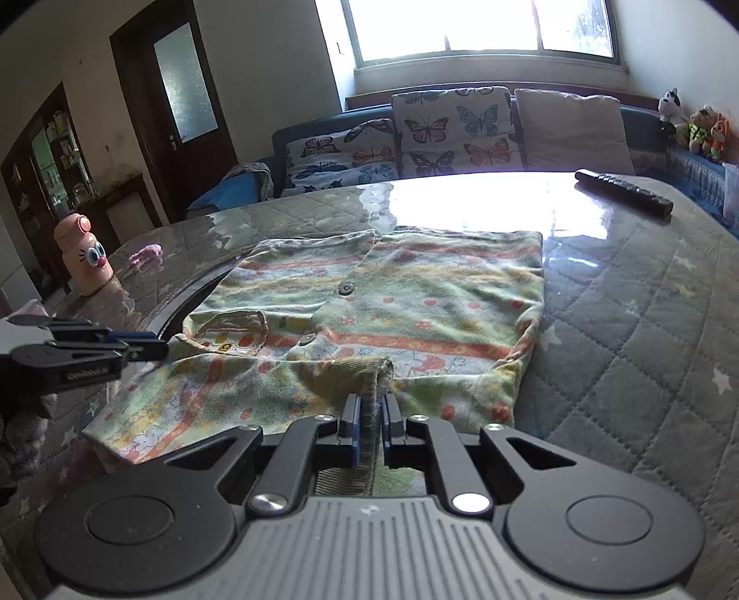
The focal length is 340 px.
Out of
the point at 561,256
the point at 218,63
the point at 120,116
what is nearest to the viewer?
the point at 561,256

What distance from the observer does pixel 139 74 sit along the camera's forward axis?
175.6 centimetres

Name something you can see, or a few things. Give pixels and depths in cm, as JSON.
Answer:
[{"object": "black remote", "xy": [624, 194], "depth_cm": 36.9}, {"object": "pink face bottle", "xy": [86, 259], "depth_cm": 46.3}]

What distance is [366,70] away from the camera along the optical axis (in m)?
2.026

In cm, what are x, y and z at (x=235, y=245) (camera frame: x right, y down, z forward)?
(-19.3, -10.8, 46.5)

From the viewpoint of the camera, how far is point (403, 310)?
268mm

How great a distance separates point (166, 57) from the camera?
69.83 inches

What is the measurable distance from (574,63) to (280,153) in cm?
222.0

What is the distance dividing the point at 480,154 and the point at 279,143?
3.763 ft

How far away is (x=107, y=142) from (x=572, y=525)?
133.59 inches

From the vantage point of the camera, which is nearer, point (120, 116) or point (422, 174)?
point (422, 174)

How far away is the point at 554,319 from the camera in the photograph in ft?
0.751

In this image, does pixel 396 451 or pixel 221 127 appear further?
pixel 221 127

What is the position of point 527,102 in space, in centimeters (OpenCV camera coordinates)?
(79.0, -108.5, 132.5)

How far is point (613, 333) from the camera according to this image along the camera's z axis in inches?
8.00

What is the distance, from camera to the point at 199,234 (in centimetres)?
56.6

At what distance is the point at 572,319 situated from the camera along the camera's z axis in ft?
0.737

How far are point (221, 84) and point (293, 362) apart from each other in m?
2.327
